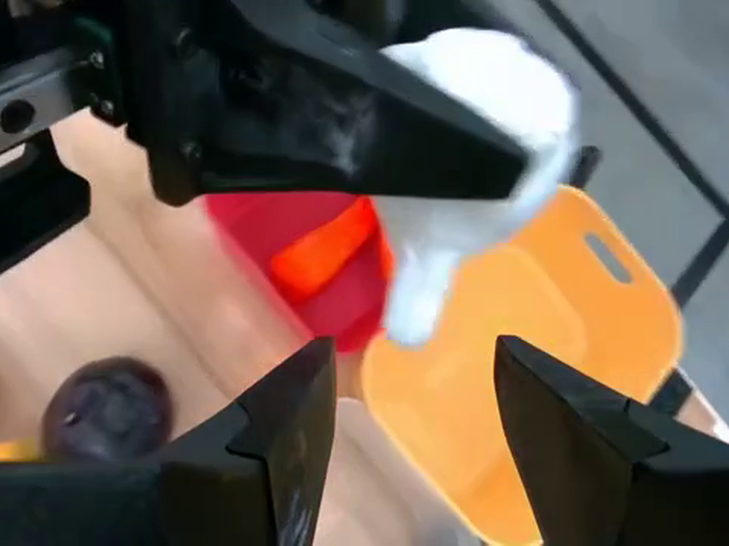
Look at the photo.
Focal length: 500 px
Is the orange tub located at column 588, row 331 located on the left relative to the gripper in this image?
Answer: no
Robot, how far forward along the gripper's pointing direction is the orange tub located at column 588, row 331 from your fingertips? Answer in a sentence.
Answer: To be level with the orange tub located at column 588, row 331, the gripper must still advance 239 millimetres.
